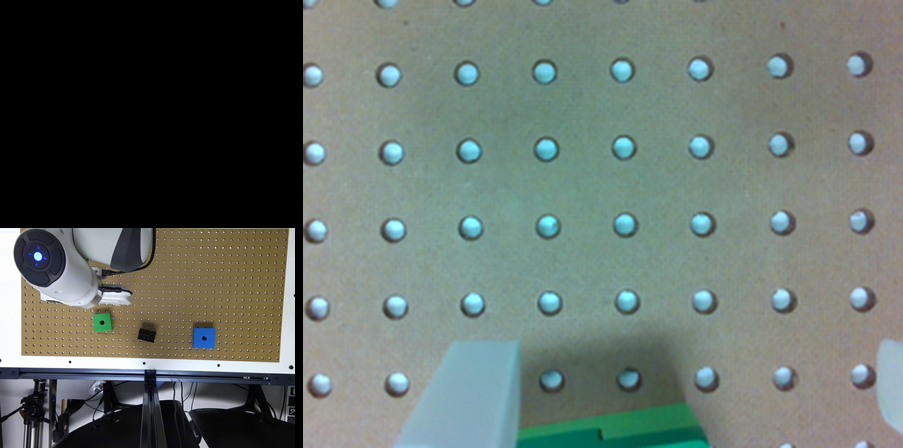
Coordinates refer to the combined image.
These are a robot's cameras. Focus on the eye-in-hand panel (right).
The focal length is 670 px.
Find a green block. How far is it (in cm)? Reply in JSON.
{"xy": [619, 427], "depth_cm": 20.1}
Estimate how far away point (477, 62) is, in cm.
21.0
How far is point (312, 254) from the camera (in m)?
0.211
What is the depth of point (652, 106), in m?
0.210
